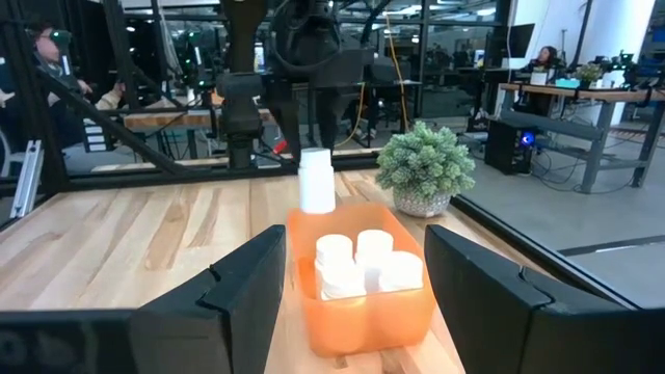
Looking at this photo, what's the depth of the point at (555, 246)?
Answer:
220.5cm, roughly.
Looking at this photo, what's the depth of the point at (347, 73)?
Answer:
31.4cm, roughly.
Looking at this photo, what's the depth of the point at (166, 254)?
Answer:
46.1cm, roughly.
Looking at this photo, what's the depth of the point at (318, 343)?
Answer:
30.1cm, roughly.
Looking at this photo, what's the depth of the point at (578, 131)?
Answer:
307.2cm, roughly.
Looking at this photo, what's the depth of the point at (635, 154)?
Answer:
328.8cm, roughly.
